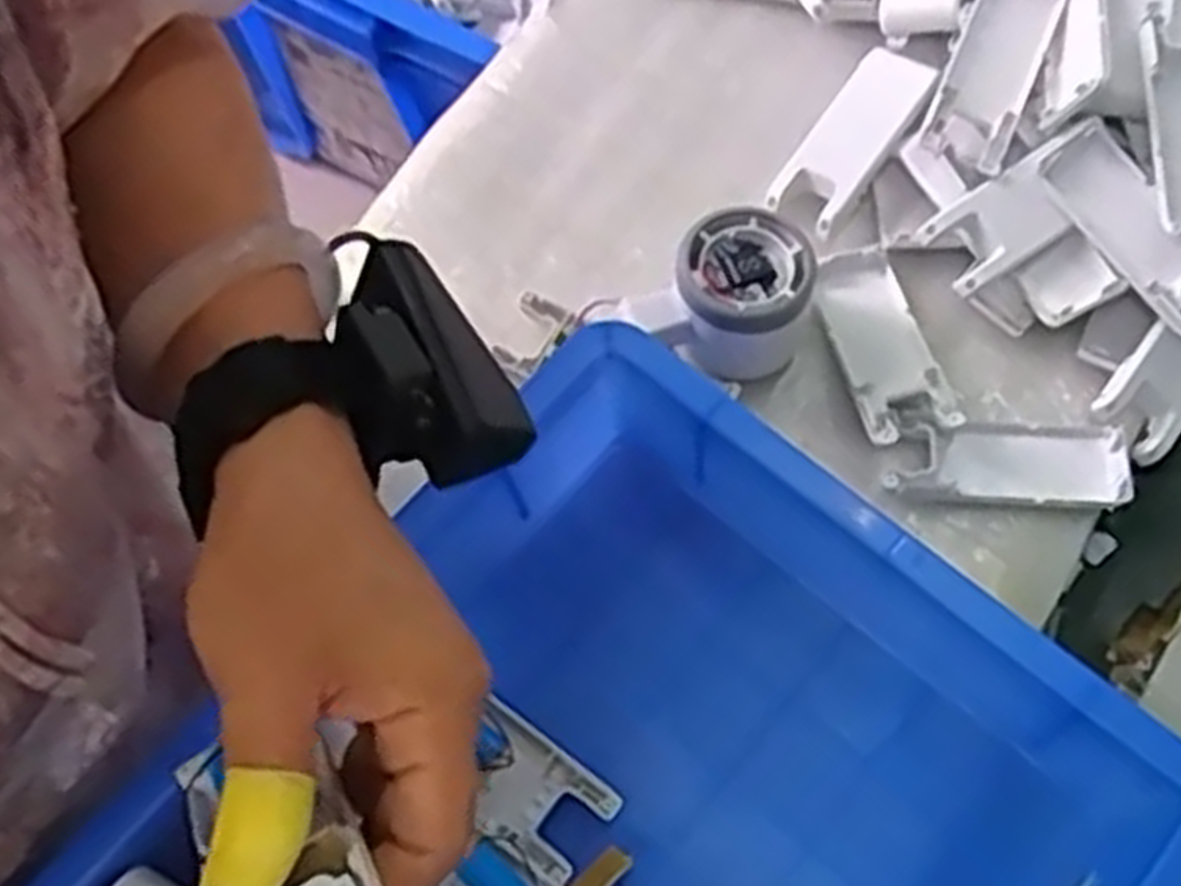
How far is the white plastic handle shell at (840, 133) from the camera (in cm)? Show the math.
Endpoints: (936, 69), (813, 236)
Real size ≈ 9.8 cm
Size in the image = sqrt((936 - 813)^2 + (236 - 69)^2) = 207 px
Focal length ≈ 1240 px
Distance from the camera = focal length * real size / size in the image = 1240 * 9.8 / 207 = 58.7 cm
